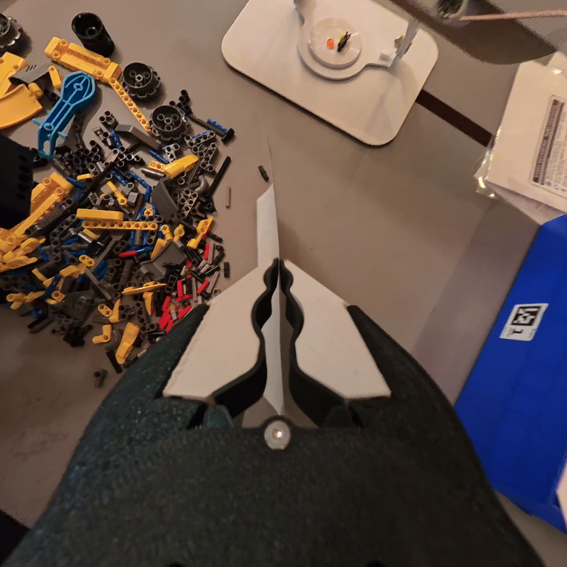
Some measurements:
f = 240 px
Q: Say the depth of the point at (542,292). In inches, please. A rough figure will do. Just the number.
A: 9
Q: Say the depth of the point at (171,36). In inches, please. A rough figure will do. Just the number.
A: 11
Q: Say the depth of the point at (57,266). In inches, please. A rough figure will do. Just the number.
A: 9
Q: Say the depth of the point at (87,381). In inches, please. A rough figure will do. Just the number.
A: 9
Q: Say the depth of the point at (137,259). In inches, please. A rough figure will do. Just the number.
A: 9
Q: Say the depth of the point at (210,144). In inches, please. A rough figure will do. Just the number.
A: 10
